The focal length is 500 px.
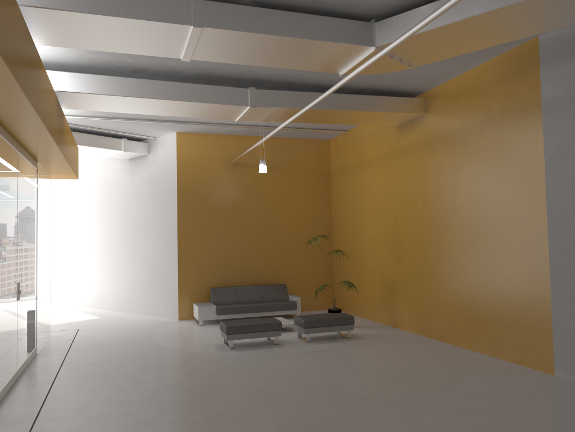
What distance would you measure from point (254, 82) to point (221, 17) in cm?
307

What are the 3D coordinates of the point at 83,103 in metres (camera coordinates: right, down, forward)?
(-3.21, -1.76, 7.82)

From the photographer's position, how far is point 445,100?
8627 millimetres

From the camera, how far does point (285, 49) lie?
5963mm

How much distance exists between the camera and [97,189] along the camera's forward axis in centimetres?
1447

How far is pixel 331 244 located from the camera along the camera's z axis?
1317cm

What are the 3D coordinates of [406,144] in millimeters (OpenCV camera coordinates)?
(2344, -1406, 9781)

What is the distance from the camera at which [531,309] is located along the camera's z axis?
684 cm

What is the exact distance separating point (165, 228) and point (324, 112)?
5.51m

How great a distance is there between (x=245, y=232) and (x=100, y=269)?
4.82 m

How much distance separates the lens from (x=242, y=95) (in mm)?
8056

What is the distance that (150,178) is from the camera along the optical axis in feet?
41.7

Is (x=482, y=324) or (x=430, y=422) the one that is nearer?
(x=430, y=422)

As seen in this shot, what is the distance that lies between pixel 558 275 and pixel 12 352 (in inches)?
286

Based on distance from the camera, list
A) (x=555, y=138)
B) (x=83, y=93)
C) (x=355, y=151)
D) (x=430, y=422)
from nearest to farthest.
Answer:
1. (x=430, y=422)
2. (x=555, y=138)
3. (x=83, y=93)
4. (x=355, y=151)

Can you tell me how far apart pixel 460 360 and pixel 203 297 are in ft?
21.4

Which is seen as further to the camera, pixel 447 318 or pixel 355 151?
pixel 355 151

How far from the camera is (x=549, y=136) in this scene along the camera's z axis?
6.59 metres

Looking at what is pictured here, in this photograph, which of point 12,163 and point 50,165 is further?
point 50,165

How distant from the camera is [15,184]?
6862 millimetres

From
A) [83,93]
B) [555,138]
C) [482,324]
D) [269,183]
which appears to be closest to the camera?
[555,138]

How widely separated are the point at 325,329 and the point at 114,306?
23.6 feet

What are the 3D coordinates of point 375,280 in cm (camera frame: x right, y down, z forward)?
(194, 142, 1101)
